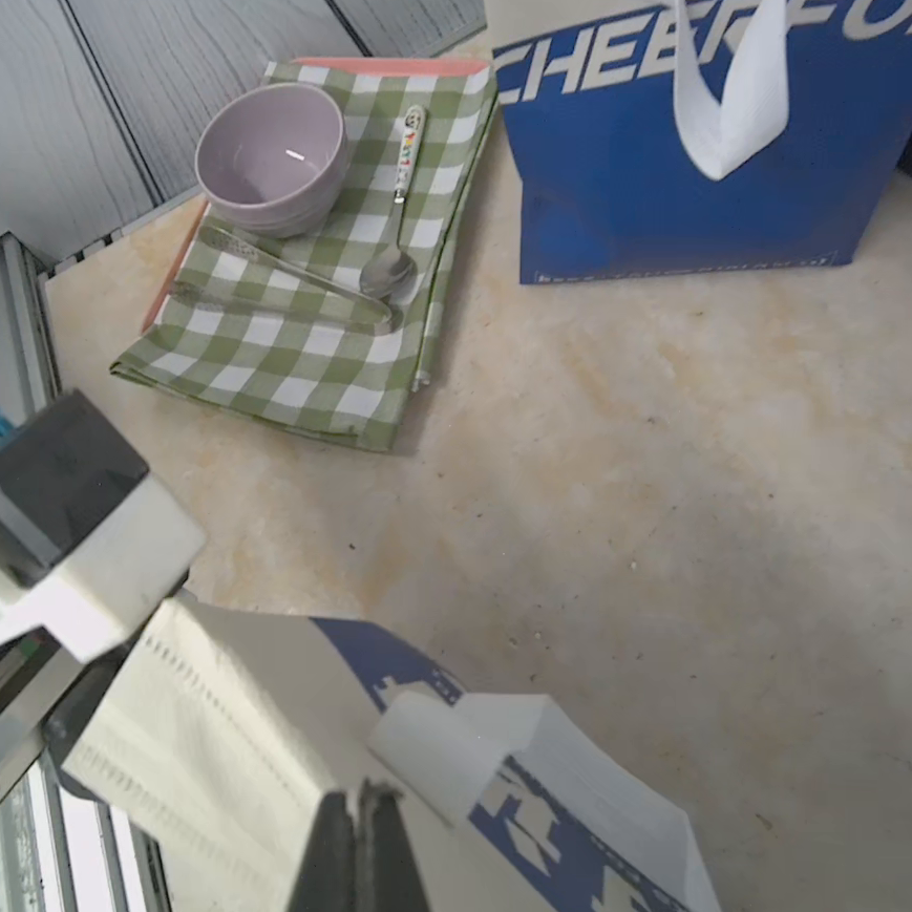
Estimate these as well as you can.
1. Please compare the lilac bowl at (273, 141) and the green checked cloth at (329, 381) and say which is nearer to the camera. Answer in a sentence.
Of the two, the lilac bowl at (273, 141) and the green checked cloth at (329, 381), the one nearest the camera is the green checked cloth.
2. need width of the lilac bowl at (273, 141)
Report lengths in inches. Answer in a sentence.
The real-world width of the lilac bowl at (273, 141) is close to 4.3 inches.
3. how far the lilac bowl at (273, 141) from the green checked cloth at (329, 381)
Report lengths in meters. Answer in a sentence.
Taking depth into account, the lilac bowl at (273, 141) and the green checked cloth at (329, 381) are 0.199 meters apart.
